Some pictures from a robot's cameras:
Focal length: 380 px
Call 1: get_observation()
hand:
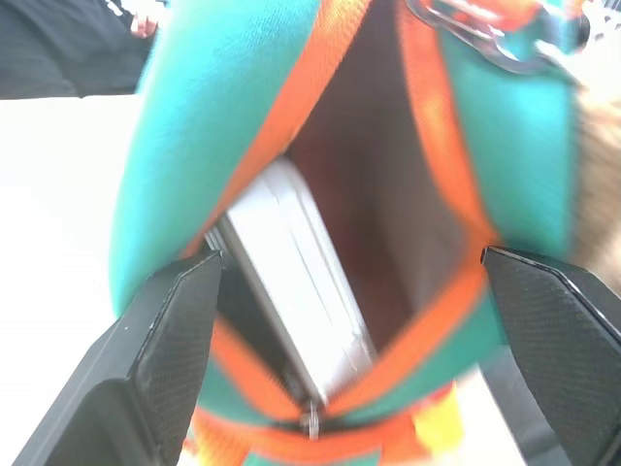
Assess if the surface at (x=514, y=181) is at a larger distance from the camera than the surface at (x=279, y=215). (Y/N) N
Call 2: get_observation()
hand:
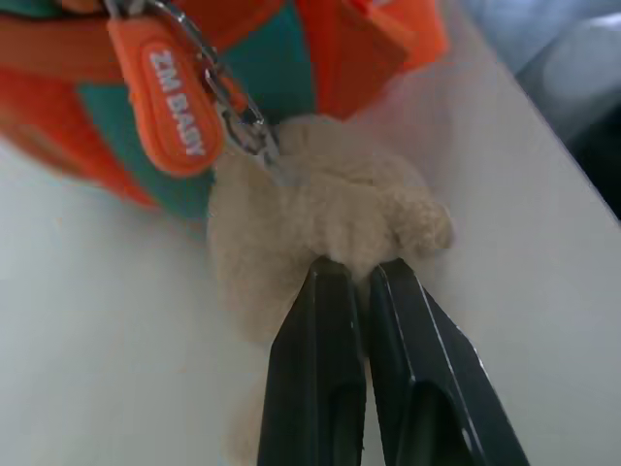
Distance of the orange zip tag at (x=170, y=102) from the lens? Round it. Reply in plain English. The camera is separated from the orange zip tag at (x=170, y=102) by 6 cm.
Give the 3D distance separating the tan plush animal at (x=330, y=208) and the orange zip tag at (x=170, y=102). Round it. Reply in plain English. The direct distance between the tan plush animal at (x=330, y=208) and the orange zip tag at (x=170, y=102) works out to 4 cm.
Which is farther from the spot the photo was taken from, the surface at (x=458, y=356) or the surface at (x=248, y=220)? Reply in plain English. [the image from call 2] Out of the surface at (x=458, y=356) and the surface at (x=248, y=220), the one further from the camera is the surface at (x=248, y=220).
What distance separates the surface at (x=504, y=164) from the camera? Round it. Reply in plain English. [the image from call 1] The camera is separated from the surface at (x=504, y=164) by 8 cm.
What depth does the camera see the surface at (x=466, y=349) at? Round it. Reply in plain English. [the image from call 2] The distance between the lens and the surface at (x=466, y=349) is 6 cm.
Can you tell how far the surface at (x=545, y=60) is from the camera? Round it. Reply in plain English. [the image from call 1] The z-distance from the camera to the surface at (x=545, y=60) is 7 cm.
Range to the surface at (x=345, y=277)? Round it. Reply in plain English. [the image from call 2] The surface at (x=345, y=277) sits 8 cm from the camera.
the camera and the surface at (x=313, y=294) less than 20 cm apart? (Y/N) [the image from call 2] Y
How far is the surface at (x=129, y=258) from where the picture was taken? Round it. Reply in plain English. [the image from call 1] From where the picture was taken, the surface at (x=129, y=258) is about 8 cm away.
